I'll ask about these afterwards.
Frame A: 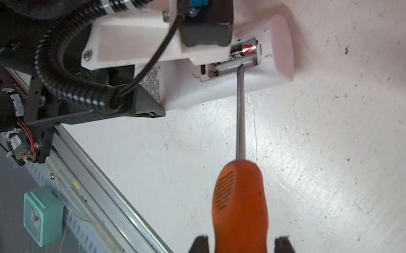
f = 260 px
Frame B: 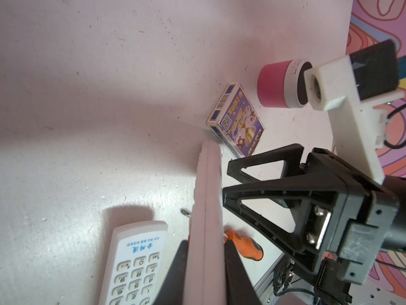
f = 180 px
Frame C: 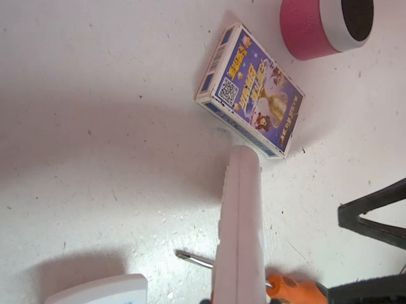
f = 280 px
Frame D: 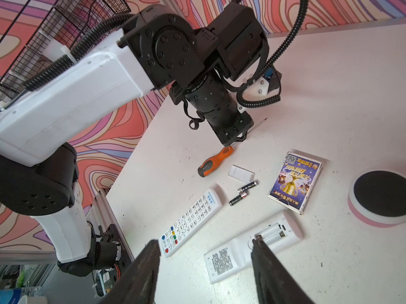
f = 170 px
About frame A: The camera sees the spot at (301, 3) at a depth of 7.2 inches.
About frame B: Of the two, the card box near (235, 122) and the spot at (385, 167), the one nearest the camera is the card box near (235, 122).
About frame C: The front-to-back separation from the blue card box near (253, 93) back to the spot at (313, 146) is 2.9 inches.
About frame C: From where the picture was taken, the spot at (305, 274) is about 11.2 inches away.
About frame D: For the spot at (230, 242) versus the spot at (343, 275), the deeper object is the spot at (230, 242).
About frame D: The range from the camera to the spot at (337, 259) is 9.5 inches.
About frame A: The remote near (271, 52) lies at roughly 7.2 inches from the camera.
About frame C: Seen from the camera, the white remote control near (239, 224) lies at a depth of 4.5 inches.
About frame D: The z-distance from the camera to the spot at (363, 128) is 11.2 inches.
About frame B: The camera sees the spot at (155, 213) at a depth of 7.5 inches.
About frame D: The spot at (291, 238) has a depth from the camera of 10.4 inches.
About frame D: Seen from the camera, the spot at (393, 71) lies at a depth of 11.4 inches.
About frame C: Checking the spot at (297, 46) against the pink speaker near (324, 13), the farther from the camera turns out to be the spot at (297, 46).
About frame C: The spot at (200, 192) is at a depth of 8.2 inches.
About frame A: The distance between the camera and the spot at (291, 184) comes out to 8.6 inches.
